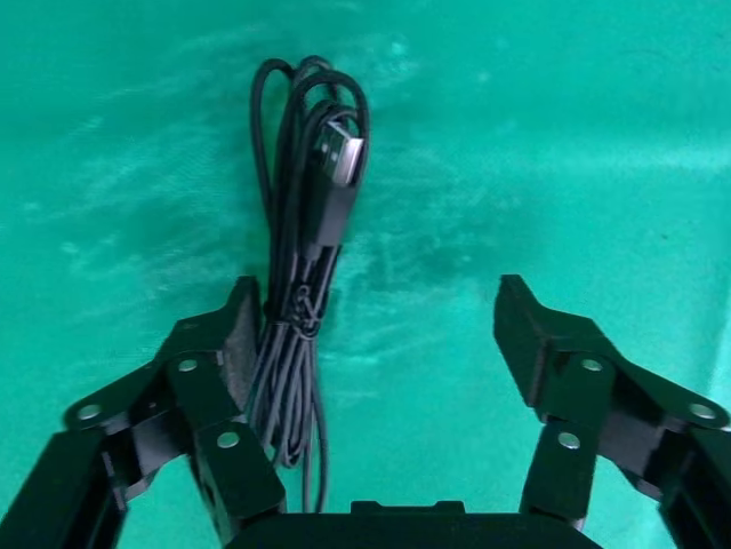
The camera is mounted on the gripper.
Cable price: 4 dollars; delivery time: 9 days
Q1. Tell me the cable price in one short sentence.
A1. The cable price is 4 dollars.

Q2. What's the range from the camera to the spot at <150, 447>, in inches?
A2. 4.1 inches

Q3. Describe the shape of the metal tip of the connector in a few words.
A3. Flat and rectangular

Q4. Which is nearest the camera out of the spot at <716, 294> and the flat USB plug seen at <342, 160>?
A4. the flat USB plug seen at <342, 160>

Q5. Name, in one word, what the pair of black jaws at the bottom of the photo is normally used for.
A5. Gripping

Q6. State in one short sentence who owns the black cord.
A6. The photo can't show who owns the black cord.

